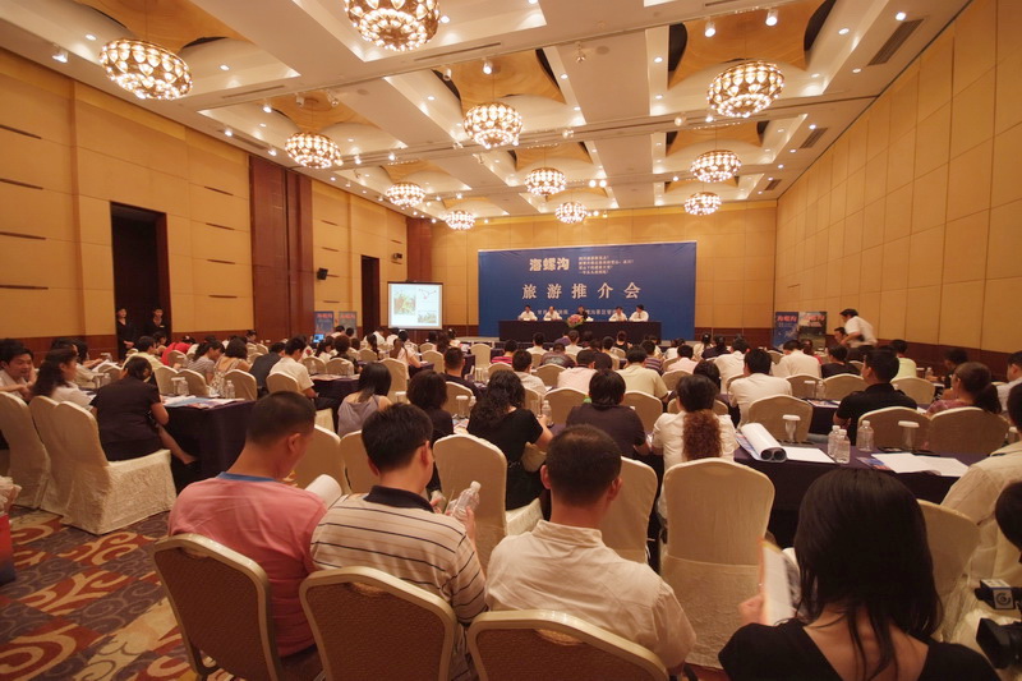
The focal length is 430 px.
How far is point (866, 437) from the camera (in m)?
2.542
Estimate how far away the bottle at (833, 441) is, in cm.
248.8
